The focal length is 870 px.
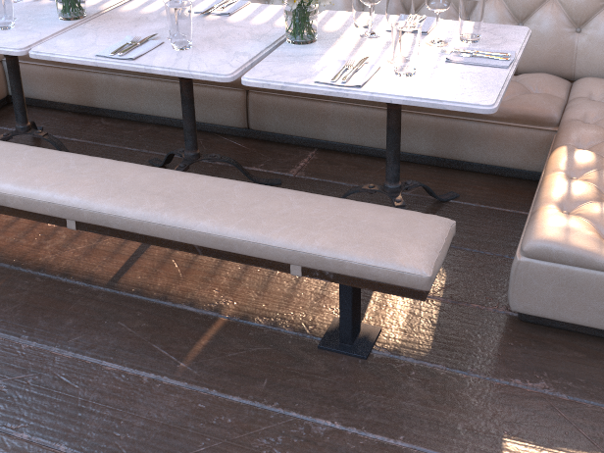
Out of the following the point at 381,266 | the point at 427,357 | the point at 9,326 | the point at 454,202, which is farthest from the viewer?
the point at 454,202

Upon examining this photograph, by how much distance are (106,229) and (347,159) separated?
137cm

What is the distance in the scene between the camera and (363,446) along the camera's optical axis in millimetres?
2255

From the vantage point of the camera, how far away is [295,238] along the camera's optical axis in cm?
237

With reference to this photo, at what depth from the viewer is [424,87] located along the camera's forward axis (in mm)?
2557

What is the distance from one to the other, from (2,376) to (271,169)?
1471 millimetres

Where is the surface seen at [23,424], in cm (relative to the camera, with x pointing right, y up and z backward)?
(-73, -52, -235)

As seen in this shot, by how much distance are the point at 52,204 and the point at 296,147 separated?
1.41 metres

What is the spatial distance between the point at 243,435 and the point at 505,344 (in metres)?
0.82

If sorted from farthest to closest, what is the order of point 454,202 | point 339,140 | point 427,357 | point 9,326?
1. point 339,140
2. point 454,202
3. point 9,326
4. point 427,357

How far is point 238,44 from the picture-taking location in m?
2.95

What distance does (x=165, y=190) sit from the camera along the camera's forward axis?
8.57 feet

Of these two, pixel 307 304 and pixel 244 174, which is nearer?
pixel 307 304

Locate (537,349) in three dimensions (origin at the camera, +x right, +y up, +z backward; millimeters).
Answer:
(681, -351, -2568)

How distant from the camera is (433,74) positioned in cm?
266

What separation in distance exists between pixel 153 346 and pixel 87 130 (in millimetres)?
1690

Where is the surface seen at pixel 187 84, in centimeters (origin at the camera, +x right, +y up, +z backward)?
(-43, 53, -322)

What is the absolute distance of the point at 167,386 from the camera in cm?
246

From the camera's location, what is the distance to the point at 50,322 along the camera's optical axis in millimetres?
2733

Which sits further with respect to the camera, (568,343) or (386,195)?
(386,195)

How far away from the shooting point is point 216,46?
294 centimetres

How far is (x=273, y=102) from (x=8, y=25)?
3.74 ft

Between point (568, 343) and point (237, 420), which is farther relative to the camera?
point (568, 343)
